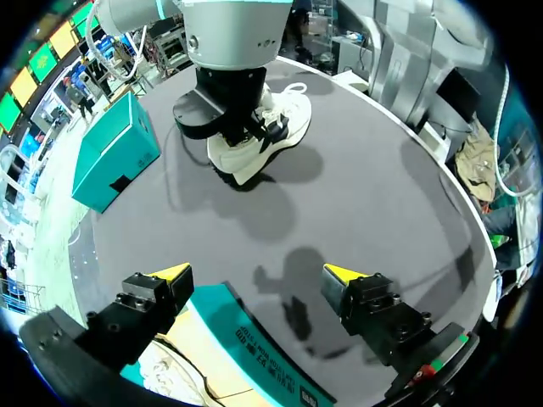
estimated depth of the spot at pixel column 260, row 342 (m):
0.219
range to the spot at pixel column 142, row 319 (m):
0.043
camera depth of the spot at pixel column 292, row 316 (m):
0.263
